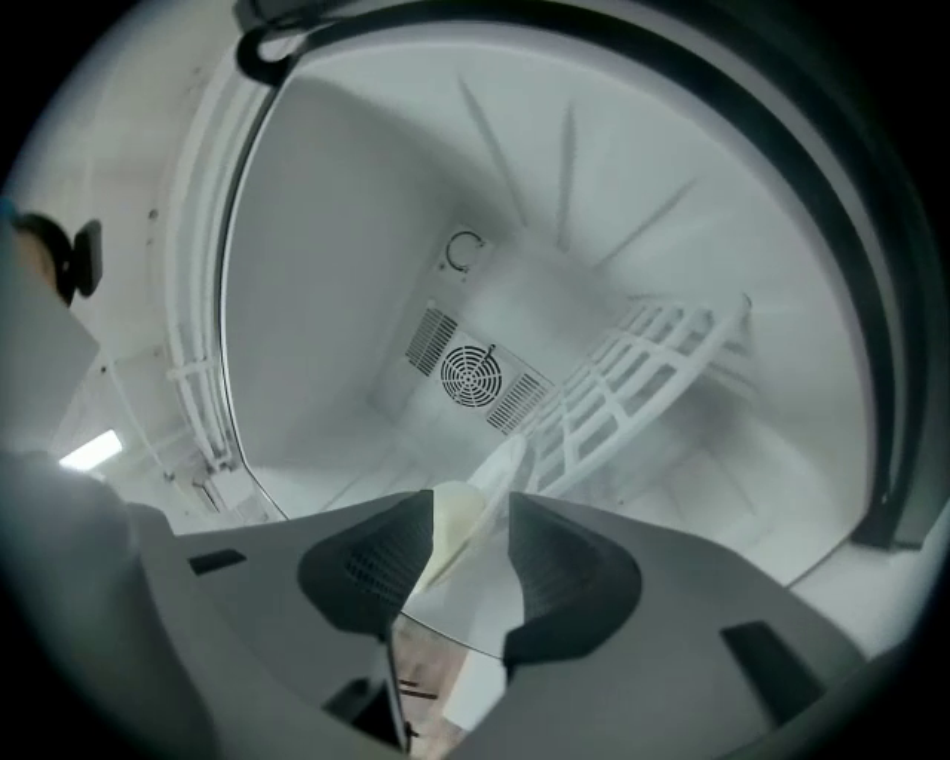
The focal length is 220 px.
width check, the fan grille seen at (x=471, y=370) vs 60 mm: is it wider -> Yes
